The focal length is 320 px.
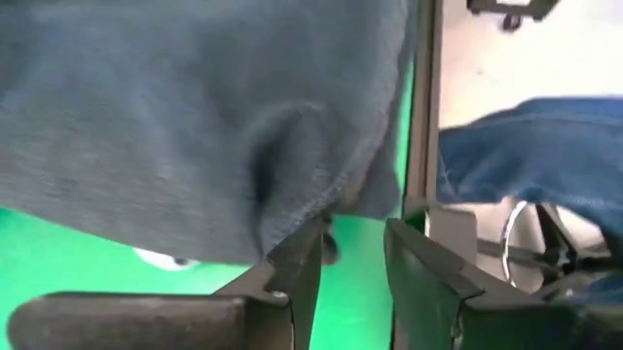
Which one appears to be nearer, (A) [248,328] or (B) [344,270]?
(A) [248,328]

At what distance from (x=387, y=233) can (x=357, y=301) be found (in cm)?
10.3

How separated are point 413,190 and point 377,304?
7.4 centimetres

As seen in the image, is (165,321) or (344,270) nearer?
(165,321)

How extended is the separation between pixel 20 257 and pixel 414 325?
24.4 centimetres

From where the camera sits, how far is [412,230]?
9.3 cm

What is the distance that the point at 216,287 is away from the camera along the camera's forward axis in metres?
0.190

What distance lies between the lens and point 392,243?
9.2cm

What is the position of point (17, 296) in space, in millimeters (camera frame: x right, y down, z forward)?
(-182, 72, 192)

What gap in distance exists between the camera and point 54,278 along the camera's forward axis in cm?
19.4

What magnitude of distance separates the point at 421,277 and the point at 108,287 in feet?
0.649

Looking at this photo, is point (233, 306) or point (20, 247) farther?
point (20, 247)

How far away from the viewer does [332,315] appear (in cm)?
18.2

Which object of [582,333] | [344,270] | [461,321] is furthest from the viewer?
[344,270]

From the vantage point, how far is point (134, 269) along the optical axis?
0.638ft

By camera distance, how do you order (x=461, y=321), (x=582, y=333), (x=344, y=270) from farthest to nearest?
1. (x=344, y=270)
2. (x=461, y=321)
3. (x=582, y=333)

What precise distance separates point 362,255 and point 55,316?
6.64 inches

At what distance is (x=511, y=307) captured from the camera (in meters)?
0.044

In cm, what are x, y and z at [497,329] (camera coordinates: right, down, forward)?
(2.7, 2.2, 4.6)

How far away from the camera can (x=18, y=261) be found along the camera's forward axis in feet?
0.650

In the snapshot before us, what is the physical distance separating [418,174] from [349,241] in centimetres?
6.4

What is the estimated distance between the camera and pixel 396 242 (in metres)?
0.089

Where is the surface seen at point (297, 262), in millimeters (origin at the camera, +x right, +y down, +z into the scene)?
(-4, 19, 72)
